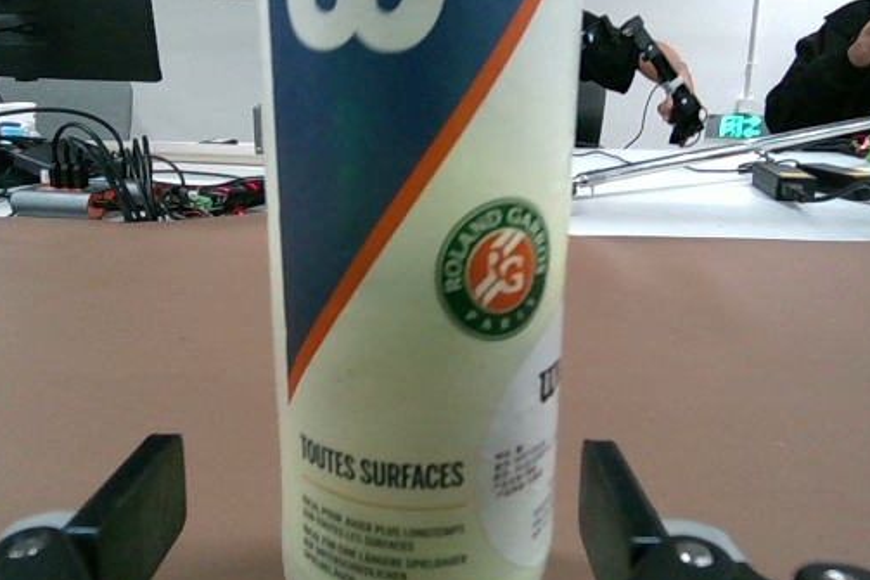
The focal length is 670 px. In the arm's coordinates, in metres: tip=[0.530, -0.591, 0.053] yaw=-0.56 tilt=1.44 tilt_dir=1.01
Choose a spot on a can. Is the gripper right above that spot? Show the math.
Can: at (422, 236)
Spot straight below the gripper: below the picture
Gap right in the picture ≈ 0.010 m
Gap up in the picture ≈ -0.020 m, after correcting for the viewing angle (in raw pixels, the point is above the landing spot)
Picture right, in the arm's axes = (cos(yaw), sin(yaw)) = (cos(-0.56), sin(-0.56)) = (0.847, -0.531)
Picture up, in the arm's axes = (-sin(yaw), cos(yaw)) = (0.531, 0.847)
Move = gap right × picture right + gap up × picture up = 0.010 × (0.847, -0.531) + (-0.020) × (0.531, 0.847) = (-0.002, -0.022) m
Goal = tip + move = (0.530, -0.591) + (-0.002, -0.022) = (0.528, -0.613) m
Length of the move = √((-0.002)² + (-0.022)²) = 0.022 m
Lined up (within 0.02 m)? 0.022 ≥ 0.02, so no
